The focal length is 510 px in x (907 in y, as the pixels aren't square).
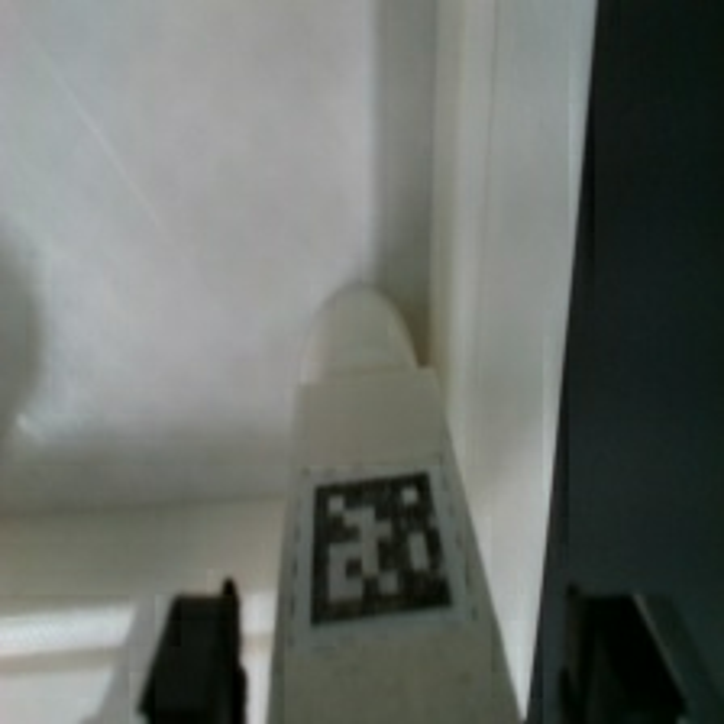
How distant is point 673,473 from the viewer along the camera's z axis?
16.2cm

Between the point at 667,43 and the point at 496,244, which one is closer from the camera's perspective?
the point at 496,244

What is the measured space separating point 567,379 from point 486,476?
0.146 feet

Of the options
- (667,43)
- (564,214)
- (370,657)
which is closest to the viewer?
(370,657)

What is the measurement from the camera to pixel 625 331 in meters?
0.150

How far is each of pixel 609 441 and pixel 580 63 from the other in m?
0.079

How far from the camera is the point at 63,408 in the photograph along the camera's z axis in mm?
135

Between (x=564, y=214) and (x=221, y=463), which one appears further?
(x=221, y=463)

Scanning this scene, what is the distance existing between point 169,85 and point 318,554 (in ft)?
0.256

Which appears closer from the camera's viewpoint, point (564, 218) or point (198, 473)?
point (564, 218)

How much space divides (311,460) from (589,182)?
0.091 meters

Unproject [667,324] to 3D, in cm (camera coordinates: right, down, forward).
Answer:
(8.8, -0.5, 15.1)

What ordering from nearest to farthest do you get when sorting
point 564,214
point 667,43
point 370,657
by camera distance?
point 370,657 < point 564,214 < point 667,43

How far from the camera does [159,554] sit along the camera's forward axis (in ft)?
0.431

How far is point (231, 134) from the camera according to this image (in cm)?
12.5

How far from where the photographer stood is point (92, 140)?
0.122 m

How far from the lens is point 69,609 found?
0.121 meters

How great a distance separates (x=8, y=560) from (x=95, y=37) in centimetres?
7.7

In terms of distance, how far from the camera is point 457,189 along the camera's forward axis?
106mm

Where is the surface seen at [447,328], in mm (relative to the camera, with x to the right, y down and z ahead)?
(18, -4, 116)

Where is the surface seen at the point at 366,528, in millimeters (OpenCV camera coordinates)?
(0, 16, 85)

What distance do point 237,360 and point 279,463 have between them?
20 mm

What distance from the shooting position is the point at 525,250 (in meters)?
0.110
